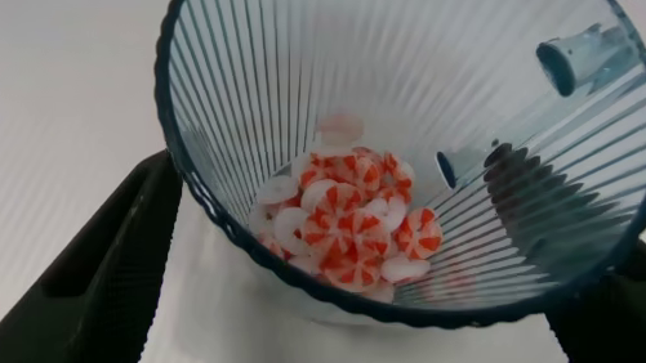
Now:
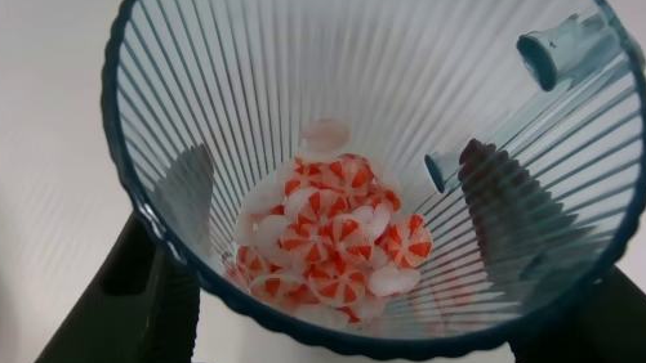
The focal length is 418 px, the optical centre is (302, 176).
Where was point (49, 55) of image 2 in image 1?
out of view
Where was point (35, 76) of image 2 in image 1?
out of view
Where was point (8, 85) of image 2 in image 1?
out of view
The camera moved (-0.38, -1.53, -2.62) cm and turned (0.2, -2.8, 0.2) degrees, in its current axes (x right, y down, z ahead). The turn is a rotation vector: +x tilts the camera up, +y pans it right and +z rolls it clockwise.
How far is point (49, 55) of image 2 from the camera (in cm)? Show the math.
Same point in image 1: out of view, so can't triangulate
Depth by eye ≈ 23.7 cm
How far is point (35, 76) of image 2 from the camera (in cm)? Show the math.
Same point in image 1: out of view, so can't triangulate
Depth by eye ≈ 23.2 cm
